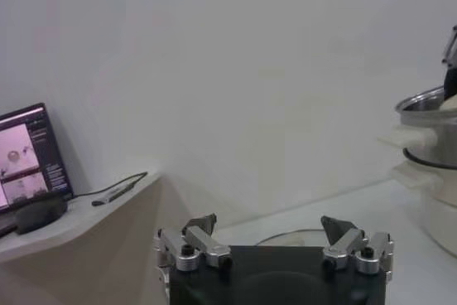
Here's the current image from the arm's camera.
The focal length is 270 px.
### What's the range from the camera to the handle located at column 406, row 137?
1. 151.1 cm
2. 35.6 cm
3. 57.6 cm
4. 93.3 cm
2

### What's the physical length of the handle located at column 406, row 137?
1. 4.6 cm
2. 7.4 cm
2

